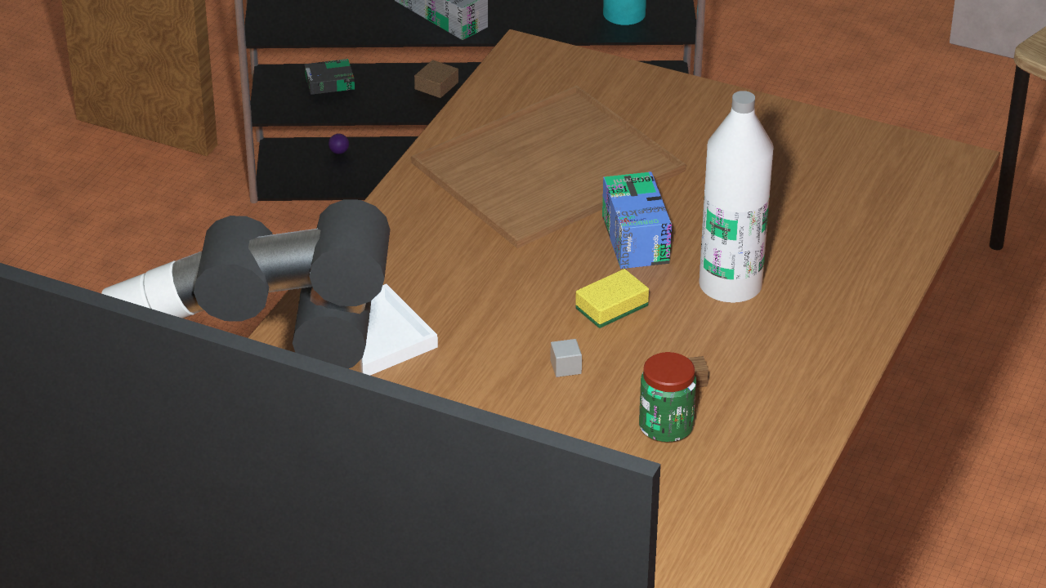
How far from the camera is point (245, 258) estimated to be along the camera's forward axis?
3.093 metres

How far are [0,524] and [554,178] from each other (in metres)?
1.140

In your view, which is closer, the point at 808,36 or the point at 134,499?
the point at 134,499

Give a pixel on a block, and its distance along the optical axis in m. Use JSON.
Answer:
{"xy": [565, 358], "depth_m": 3.346}

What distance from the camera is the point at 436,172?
12.205 ft

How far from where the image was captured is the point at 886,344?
134.71 inches

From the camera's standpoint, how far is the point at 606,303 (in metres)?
3.437

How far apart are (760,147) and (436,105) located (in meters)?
1.825

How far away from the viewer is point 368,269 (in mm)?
3063

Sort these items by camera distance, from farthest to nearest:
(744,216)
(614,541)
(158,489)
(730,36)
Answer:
1. (730,36)
2. (744,216)
3. (158,489)
4. (614,541)

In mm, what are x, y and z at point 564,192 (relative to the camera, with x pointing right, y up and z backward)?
(60, 148, -3683)

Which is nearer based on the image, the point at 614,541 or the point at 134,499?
the point at 614,541

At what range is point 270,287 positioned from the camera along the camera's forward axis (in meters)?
3.115

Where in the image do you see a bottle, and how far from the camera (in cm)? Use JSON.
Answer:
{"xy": [735, 204], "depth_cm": 338.6}

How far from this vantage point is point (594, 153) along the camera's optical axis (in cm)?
376.0

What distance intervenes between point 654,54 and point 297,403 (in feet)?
10.396

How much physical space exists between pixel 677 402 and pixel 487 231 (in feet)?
1.705

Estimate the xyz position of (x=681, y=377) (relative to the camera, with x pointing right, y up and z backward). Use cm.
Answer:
(20.1, -10.6, -321.0)

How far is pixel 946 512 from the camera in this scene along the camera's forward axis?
4.456 meters
